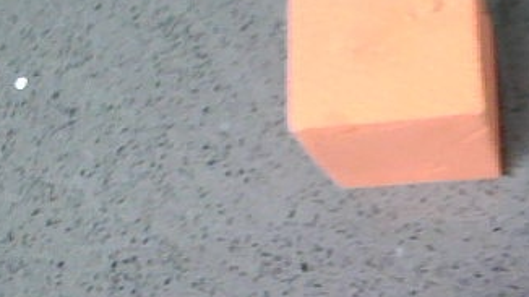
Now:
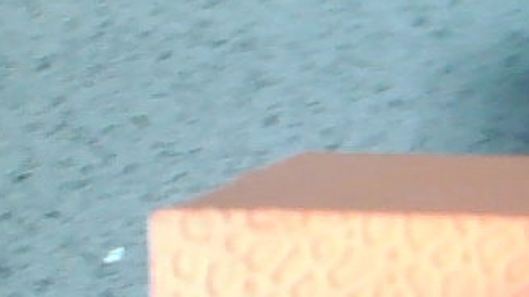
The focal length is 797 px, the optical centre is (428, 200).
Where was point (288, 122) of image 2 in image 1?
[110, 5]
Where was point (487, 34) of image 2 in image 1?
out of view
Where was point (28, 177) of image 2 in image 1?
out of view
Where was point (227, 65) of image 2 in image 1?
out of view
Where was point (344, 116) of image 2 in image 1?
out of view
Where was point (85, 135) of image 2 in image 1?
out of view
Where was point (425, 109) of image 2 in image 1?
out of view
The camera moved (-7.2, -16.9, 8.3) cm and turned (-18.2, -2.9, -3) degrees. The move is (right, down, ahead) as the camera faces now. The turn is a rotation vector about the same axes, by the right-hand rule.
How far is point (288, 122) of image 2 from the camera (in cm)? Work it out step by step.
Same point in image 1: (110, 5)
Lens distortion: small
With the camera's turn undone = (110, 5) rotated by (18.2, 2.9, 3) degrees = (133, -308)
Shift in y = -308 - 122 = -430 px
Pixels from centre = -308 - 200 = -508 px
Depth = (focal length * move down - pixels from centre * move ahead) / shift = (797 * (-16.9) - (-508) * 8.3) / (-430) = (-13469.3 - (-4216.4)) / (-430) = -9252.9 / (-430) = 21.5 cm
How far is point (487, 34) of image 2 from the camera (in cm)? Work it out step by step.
Same point in image 1: out of view, so can't triangulate
Estimated depth: about 20.5 cm
